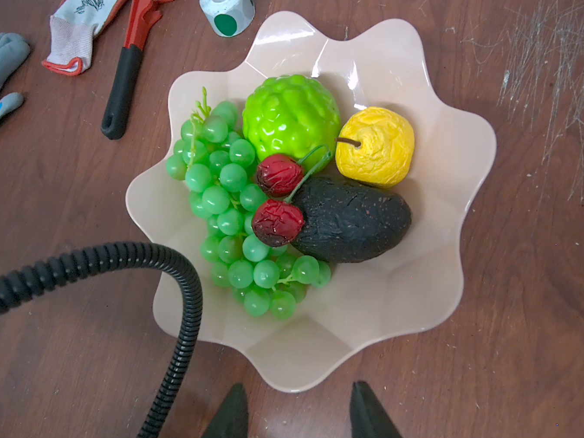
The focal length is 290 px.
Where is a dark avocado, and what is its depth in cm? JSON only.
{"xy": [357, 218], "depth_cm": 18.4}
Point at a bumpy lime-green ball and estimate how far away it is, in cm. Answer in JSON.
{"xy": [291, 111], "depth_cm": 19.3}
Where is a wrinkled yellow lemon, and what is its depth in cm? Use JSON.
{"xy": [374, 164], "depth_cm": 18.8}
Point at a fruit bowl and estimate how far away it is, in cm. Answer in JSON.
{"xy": [392, 296], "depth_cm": 18.9}
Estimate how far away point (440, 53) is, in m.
0.263
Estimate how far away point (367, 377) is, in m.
0.219
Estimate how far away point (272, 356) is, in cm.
18.4
